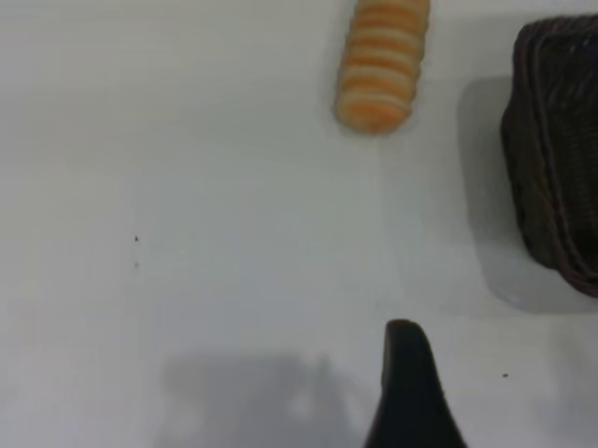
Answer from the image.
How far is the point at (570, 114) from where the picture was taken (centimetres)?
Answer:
47.8
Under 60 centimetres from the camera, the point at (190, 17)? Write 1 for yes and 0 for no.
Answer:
1
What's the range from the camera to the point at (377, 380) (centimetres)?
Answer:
10.0
